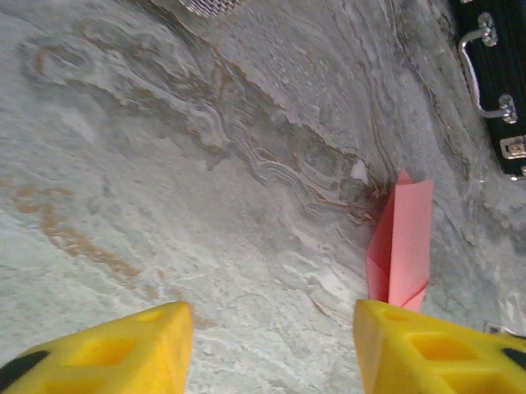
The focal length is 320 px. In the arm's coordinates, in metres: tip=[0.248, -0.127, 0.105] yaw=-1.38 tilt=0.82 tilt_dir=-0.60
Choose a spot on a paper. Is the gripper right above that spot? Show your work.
Paper: pixel (399, 250)
Going straight down, the gripper lands at: (163, 278)
Gap right in the image ≈ 0.205 m
Gap up in the image ≈ 0.005 m
Image right, in the arm's axes = (cos(yaw), sin(yaw)) = (cos(-1.38), sin(-1.38)) = (0.190, -0.982)
Image up, in the arm's axes = (-sin(yaw), cos(yaw)) = (0.982, 0.190)
Move = gap right × image right + gap up × image up = 0.205 × (0.190, -0.982) + 0.005 × (0.982, 0.190) = (0.044, -0.200) m
New position = tip + move = (0.248, -0.127) + (0.044, -0.200) = (0.292, -0.327) m
Length of the move = √(0.044² + (-0.200)²) = 0.205 m
Lined up (within 0.02 m)? 0.205 ≥ 0.02, so no
